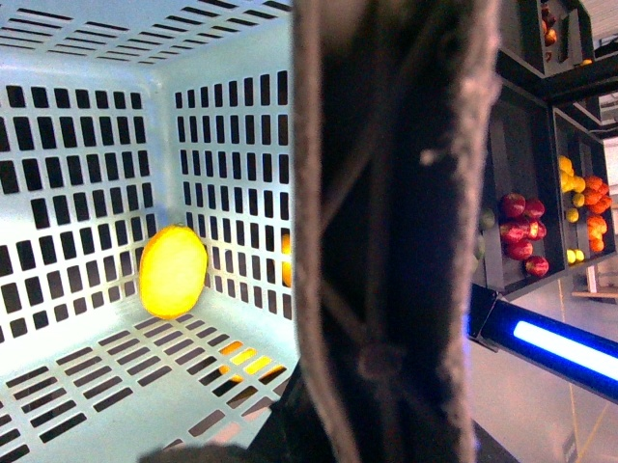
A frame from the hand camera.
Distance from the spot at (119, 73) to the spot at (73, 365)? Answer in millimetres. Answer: They're about 219 mm apart.
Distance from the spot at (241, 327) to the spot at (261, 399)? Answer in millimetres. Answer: They're about 76 mm apart.
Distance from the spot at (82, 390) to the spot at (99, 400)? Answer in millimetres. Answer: They're about 19 mm apart.
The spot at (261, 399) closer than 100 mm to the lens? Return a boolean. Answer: false
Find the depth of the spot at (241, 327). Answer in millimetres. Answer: 315 mm.
